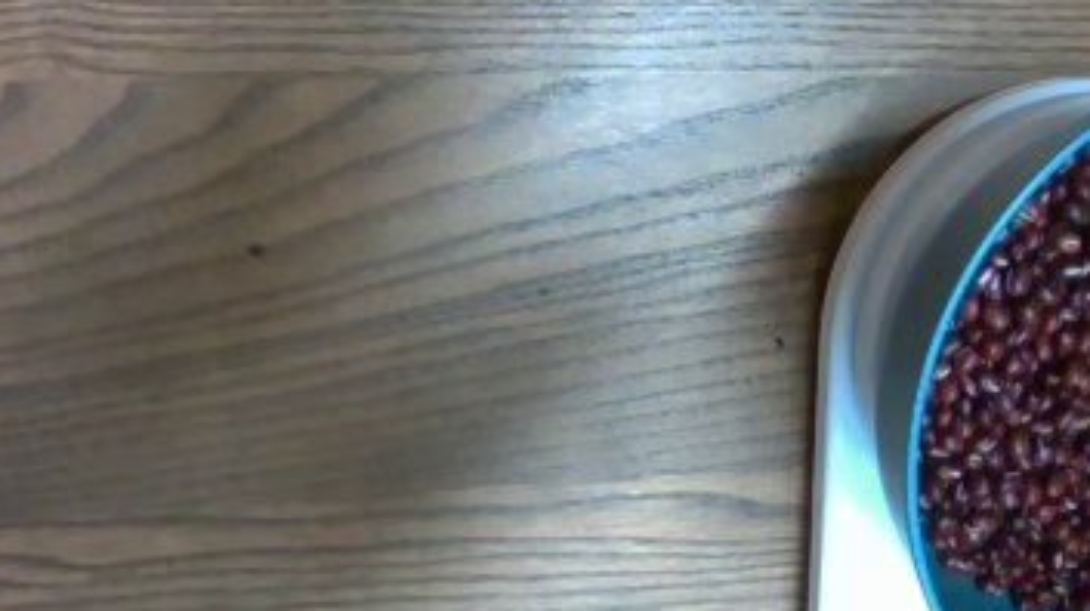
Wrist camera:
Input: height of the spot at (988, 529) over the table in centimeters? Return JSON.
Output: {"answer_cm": 5.6}
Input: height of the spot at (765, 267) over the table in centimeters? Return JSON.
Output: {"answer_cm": 0.0}
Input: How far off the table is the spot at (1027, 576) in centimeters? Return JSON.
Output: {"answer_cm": 5.2}
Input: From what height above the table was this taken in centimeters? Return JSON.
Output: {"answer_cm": 29.1}
